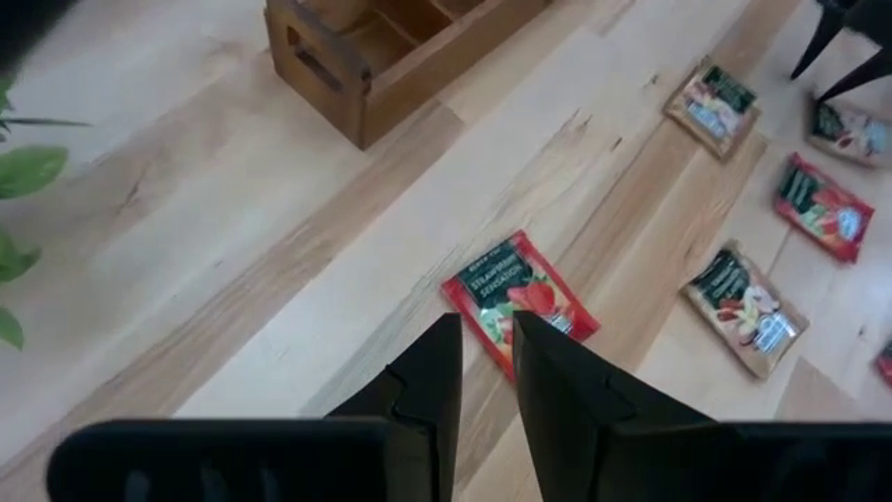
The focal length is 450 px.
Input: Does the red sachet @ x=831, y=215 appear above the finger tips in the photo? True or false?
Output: true
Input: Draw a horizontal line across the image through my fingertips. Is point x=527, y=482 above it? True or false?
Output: false
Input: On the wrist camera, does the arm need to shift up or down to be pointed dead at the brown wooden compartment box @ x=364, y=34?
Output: up
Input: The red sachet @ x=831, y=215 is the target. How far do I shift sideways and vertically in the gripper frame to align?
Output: right 279 millimeters, then down 32 millimeters
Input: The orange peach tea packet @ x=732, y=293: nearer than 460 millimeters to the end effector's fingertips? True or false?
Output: true
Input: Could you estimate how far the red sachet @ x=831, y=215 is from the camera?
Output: 338 millimeters
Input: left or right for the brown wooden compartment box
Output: left
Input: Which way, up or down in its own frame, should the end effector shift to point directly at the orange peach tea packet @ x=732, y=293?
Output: down
